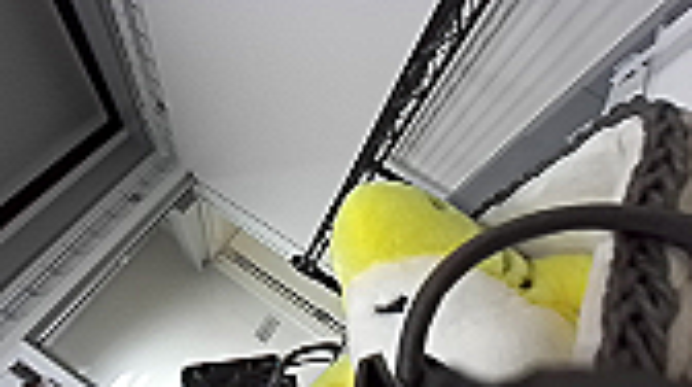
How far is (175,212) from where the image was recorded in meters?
1.93

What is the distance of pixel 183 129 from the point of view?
144.4 centimetres

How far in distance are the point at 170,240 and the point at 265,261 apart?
0.83 m

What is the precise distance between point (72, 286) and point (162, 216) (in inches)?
17.39

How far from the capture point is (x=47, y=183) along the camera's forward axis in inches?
62.63

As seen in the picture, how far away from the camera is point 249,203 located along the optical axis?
165.3 cm

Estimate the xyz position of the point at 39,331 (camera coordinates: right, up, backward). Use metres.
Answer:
(-1.115, -0.506, -1.342)

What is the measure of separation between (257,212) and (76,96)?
3.055 feet

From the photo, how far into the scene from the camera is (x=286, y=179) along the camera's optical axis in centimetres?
130.9

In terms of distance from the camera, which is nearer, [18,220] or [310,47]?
[310,47]

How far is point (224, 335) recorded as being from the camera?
9.100ft

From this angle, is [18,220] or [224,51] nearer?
[224,51]

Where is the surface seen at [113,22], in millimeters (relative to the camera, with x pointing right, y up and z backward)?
(-683, 536, -1097)

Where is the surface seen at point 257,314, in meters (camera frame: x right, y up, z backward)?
(-0.627, -0.946, -2.878)

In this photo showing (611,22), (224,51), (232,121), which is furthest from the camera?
(232,121)

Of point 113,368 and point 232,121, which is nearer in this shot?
point 232,121

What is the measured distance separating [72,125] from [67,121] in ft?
0.12

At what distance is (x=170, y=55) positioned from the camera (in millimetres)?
1105

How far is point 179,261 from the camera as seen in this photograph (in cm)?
294.7

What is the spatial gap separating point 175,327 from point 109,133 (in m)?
1.64

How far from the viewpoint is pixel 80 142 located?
5.489ft

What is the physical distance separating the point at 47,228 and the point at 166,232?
5.226ft

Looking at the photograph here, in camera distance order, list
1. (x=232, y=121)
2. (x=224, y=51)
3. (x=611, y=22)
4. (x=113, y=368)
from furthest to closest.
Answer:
(x=113, y=368)
(x=232, y=121)
(x=224, y=51)
(x=611, y=22)
